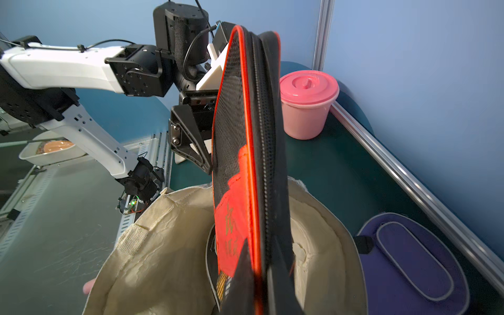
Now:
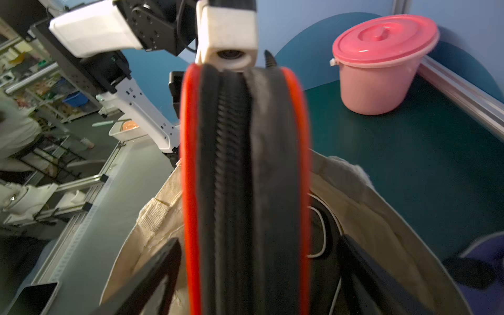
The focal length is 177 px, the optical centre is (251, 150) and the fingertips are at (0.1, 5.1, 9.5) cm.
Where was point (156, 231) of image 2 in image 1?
[134, 254]
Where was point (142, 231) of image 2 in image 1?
[120, 255]
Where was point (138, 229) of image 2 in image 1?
[116, 254]
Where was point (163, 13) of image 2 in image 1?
[148, 69]
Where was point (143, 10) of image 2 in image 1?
[136, 71]
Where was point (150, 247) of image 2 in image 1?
[126, 271]
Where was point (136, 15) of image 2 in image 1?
[128, 76]
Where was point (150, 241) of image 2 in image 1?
[126, 264]
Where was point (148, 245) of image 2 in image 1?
[124, 268]
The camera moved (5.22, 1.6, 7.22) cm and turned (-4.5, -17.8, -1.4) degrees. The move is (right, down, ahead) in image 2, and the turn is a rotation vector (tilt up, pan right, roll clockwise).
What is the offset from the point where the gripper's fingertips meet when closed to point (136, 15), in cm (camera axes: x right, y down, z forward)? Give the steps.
In image 1: (128, 76)
Lens distortion: small
Without the rotation = (128, 76) rotated by (4.5, 17.8, 1.4) degrees = (196, 69)
Disparity in x = 196 - 136 = 60 px
Pixels from centre = 196 - 251 = -55 px
Depth = (focal length * move right - pixels from centre * move ahead) / disparity = (177 * 5.22 - (-55) * 7.22) / 60 = (923.94 - (-397.1)) / 60 = 1321.04 / 60 = 22.0 cm
Right of the camera ~ -14.4 cm
Down from the camera ~ -15.7 cm
From the fingertips = (right, down, depth) - fingertips = (-14.4, -15.7, 22.0) - (0.1, 5.1, 9.5) = (-14.5, -20.8, 12.5) cm
Between the fingers? no
